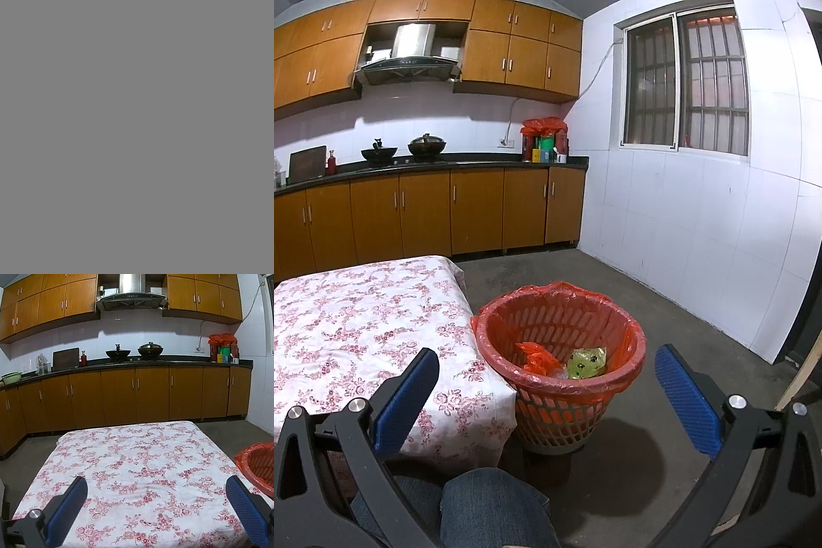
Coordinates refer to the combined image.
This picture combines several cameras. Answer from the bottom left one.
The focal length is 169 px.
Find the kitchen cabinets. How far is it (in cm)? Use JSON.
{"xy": [117, 395], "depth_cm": 181.0}
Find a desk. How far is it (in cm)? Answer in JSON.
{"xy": [131, 472], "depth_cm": 40.9}
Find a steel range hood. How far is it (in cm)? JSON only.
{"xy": [131, 291], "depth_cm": 153.5}
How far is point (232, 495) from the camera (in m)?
0.10
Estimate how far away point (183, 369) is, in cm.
181.9
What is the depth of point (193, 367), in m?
1.82
